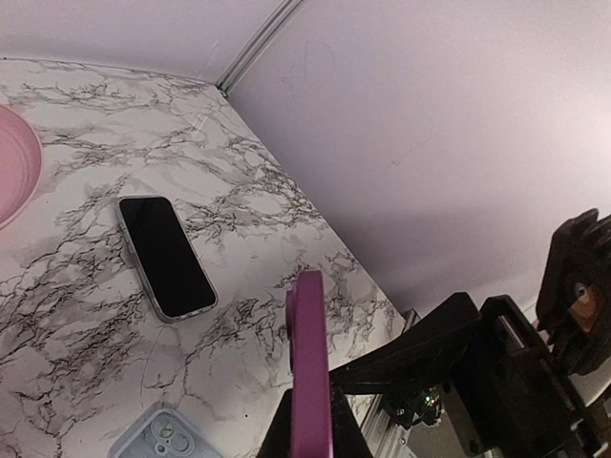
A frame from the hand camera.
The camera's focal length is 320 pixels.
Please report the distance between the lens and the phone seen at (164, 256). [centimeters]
31.5 centimeters from the camera.
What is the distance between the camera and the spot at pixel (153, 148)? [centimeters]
Roughly 41.9 centimeters.
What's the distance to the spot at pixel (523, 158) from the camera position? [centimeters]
Maybe 53.2 centimeters.
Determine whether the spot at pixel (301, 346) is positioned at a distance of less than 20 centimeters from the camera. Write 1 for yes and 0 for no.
1
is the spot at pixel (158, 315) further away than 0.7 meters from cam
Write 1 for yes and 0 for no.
0
